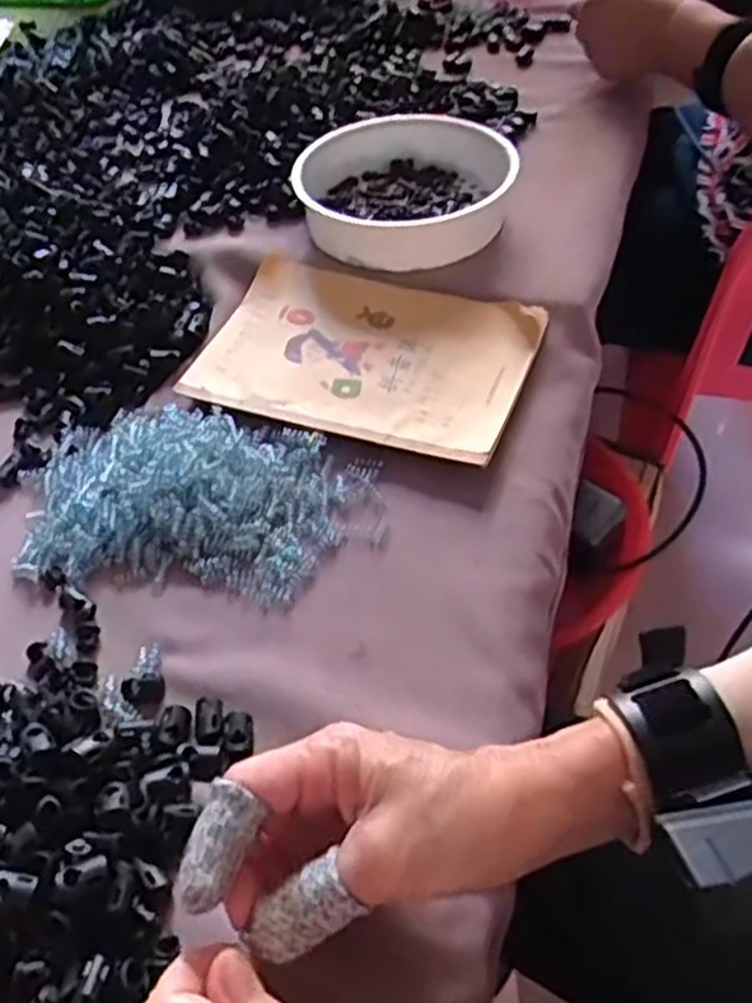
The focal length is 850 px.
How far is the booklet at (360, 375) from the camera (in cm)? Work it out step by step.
Edge pixels: (223, 323), (520, 393)
Actual size ≈ 20.3 cm
Size in the image = √((520 - 223)² + (393 - 323)²) = 305 px
Distance from the camera = focal length × actual size / size in the image = 850 × 20.3 / 305 = 56.6 cm
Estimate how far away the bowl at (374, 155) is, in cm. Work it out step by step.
Edge pixels: (289, 182), (516, 182)
Actual size ≈ 17.7 cm
Size in the image = 516 - 289 = 227 px
Distance from the camera = focal length × actual size / size in the image = 850 × 17.7 / 227 = 66.3 cm
